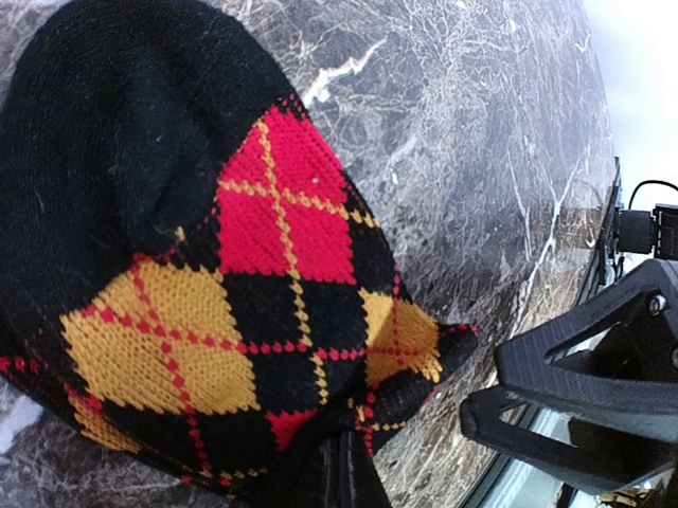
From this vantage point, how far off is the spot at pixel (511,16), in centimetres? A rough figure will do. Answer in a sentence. In this image, the depth of the spot at pixel (511,16) is roughly 17 centimetres.
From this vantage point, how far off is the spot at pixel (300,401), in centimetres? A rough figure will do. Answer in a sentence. In this image, the depth of the spot at pixel (300,401) is roughly 8 centimetres.
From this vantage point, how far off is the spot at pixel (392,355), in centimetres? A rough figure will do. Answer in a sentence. In this image, the depth of the spot at pixel (392,355) is roughly 9 centimetres.
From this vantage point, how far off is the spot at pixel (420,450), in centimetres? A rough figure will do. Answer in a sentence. In this image, the depth of the spot at pixel (420,450) is roughly 14 centimetres.
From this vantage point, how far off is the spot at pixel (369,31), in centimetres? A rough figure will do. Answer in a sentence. In this image, the depth of the spot at pixel (369,31) is roughly 10 centimetres.
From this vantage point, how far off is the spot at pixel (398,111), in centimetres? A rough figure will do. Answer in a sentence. In this image, the depth of the spot at pixel (398,111) is roughly 11 centimetres.
